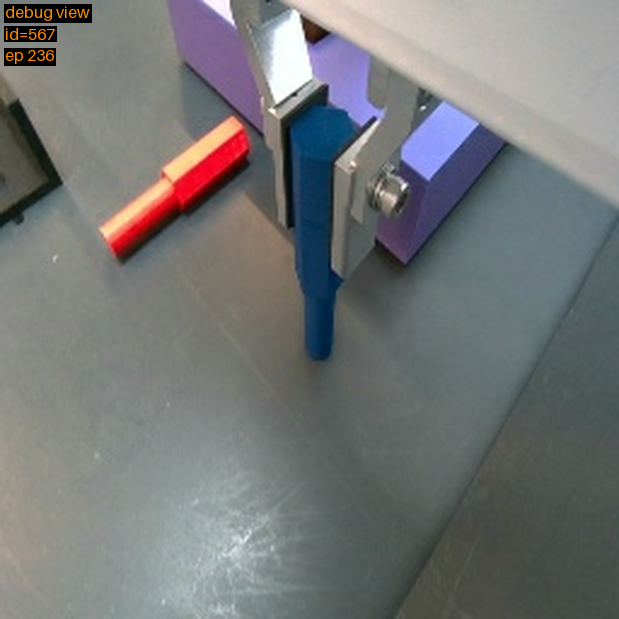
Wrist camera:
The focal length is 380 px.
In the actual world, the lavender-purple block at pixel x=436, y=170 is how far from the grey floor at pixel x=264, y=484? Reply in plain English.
Just about 137 millimeters.
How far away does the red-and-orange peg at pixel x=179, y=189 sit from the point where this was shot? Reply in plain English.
Its depth is about 228 millimeters.
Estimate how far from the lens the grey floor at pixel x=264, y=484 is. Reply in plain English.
174 millimeters from the camera.
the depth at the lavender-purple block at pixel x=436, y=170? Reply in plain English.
Depth: 179 millimeters.
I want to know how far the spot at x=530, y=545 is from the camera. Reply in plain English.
Its depth is about 134 millimeters.
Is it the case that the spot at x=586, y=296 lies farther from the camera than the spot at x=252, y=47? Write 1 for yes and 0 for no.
1
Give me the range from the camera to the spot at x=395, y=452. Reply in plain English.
Roughly 180 millimeters from the viewpoint.
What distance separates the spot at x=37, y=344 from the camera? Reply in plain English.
About 203 millimeters.
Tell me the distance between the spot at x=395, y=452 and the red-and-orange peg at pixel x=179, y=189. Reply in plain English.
The distance is about 166 millimeters.
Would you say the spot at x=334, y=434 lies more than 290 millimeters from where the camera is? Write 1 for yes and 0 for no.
0
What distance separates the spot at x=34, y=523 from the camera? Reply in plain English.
The depth is 166 millimeters.
